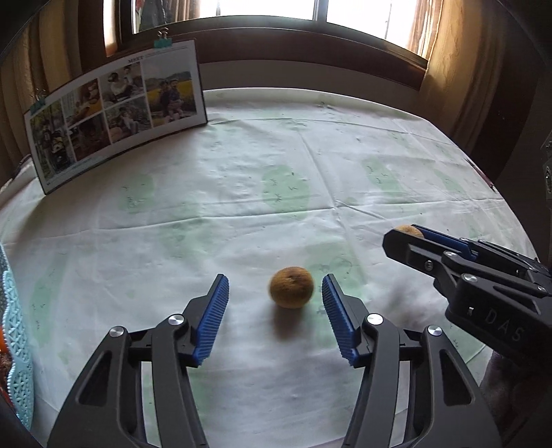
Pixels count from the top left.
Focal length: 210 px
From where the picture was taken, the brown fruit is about 4.6 in away.
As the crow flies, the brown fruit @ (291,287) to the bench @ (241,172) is 5.3 in.
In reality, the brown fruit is 1.1 in wide.
